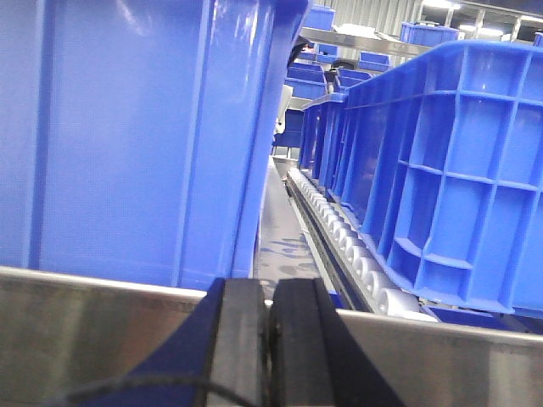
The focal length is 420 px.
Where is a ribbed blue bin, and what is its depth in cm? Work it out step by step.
Location: (445, 127)
Opposite edges: (442, 45), (442, 301)
Size in pixels = 301 - 45 = 256 px
True size ≈ 16.8 cm
Depth = focal length * true size / size in pixels = 420 * 16.8 / 256 = 27.6 cm
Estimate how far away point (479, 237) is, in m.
0.274
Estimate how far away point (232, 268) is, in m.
0.234
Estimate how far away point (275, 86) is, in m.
0.221
